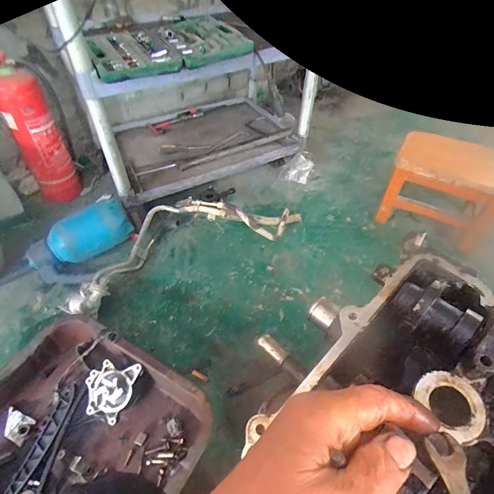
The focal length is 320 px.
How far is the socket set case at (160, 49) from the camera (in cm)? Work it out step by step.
Edge pixels: (94, 68), (252, 41)
Actual span ≈ 44.3 cm
Apparent span = √((252 - 94)² + (68 - 41)²) = 160 px
Distance = focal length · actual span / apparent span = 320 · 44.3 / 160 = 88.6 cm
